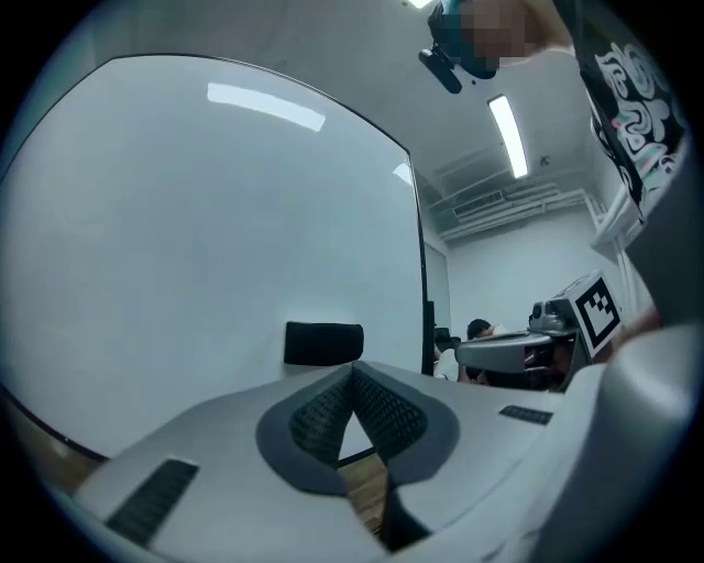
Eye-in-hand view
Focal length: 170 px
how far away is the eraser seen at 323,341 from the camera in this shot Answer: 7.9 inches
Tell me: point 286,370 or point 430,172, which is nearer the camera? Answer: point 286,370
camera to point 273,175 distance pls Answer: 8.8 inches
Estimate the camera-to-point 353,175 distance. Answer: 12.7 inches
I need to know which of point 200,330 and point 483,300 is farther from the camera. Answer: point 483,300
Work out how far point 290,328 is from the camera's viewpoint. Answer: 7.8 inches
